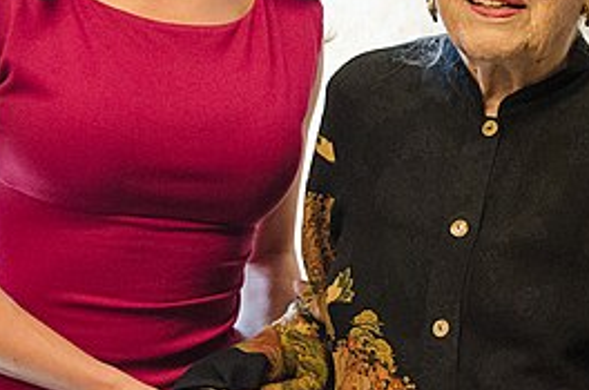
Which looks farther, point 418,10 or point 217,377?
point 418,10

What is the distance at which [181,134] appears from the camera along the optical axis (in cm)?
216

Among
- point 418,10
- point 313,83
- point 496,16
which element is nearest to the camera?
point 496,16

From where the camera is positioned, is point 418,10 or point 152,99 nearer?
point 152,99

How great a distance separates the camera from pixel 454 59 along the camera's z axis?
2003mm

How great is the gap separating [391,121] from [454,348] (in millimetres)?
272

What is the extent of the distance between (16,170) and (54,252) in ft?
0.36

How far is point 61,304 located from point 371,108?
46cm

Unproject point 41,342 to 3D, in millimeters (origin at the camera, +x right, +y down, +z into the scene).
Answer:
(-290, 168, 2118)

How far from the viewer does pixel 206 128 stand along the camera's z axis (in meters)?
2.17

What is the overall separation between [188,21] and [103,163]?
8.5 inches

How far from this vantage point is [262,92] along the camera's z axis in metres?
2.22

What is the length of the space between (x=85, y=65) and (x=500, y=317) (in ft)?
1.97

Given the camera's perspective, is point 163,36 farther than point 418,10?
No

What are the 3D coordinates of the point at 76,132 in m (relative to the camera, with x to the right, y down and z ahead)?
(-0.25, -0.07, 2.13)

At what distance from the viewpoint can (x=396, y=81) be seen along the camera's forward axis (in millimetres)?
2031

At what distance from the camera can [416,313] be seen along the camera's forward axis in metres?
1.93

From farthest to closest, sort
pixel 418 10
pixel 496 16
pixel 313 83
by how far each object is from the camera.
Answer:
pixel 418 10, pixel 313 83, pixel 496 16

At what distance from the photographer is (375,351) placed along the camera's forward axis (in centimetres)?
197

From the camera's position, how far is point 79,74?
2142 mm

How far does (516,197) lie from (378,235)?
0.55 feet

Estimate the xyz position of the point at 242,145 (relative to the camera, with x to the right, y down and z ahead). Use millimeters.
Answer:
(-63, -59, 2190)

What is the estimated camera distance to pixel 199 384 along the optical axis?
6.71ft
